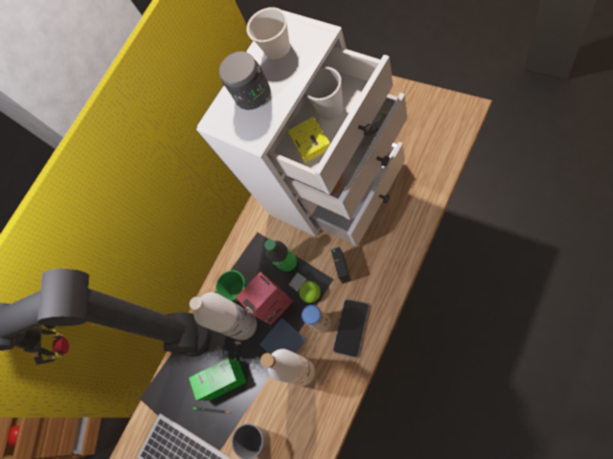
The distance from the camera to the can at column 316, row 318 is 1.29 metres.
Comparing point column 360, row 100 and the cup at column 230, row 285, the more distant object is the cup at column 230, row 285.
Looking through the camera, the bottle at column 223, row 316 is about 1.25 metres away.
Out of point column 229, row 199 and point column 284, row 306, the one further from the camera is point column 229, row 199.
Measured from the camera, point column 416, row 321 sits behind point column 375, row 202 by 0.70 metres.
